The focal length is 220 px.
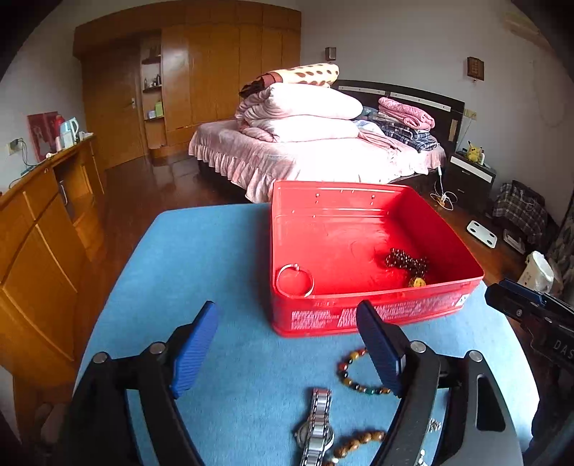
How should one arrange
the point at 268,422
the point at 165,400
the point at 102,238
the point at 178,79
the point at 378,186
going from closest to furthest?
the point at 165,400 → the point at 268,422 → the point at 378,186 → the point at 102,238 → the point at 178,79

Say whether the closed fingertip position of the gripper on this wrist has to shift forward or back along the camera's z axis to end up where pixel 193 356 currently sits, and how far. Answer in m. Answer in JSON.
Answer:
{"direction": "back", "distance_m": 0.058}

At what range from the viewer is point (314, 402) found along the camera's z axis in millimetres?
149

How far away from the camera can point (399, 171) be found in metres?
1.27

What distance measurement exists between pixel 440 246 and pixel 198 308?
335 millimetres

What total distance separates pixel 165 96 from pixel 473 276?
11.114ft

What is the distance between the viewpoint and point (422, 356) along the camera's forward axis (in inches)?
2.38

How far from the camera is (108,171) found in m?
2.42

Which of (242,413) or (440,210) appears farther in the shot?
(440,210)

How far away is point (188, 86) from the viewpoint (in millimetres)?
2231

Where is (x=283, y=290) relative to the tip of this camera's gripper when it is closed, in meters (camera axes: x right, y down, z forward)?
(-0.004, 0.019, 0.122)

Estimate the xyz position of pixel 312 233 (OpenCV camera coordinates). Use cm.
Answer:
(3.9, -1.6, 34.2)

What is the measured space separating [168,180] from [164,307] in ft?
7.11

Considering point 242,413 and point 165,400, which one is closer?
point 165,400

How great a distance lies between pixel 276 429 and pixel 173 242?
0.30 metres

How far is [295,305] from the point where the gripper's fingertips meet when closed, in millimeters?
42

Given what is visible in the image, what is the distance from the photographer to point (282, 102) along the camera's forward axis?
869mm

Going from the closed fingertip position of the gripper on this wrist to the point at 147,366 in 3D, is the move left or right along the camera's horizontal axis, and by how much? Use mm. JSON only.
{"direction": "left", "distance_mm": 48}

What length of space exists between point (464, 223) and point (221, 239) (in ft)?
6.13

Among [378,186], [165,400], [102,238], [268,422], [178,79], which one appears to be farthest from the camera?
[178,79]

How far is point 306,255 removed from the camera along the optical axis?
0.994 feet

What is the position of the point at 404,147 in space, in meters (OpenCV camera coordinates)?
(0.830, -0.689, 1.295)

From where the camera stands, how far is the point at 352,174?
1.02m

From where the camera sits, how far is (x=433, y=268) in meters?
0.27

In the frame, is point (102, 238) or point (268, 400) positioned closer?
point (268, 400)

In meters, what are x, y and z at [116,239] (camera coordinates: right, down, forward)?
(-1.142, -0.028, 1.153)

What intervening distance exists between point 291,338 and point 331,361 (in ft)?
0.15
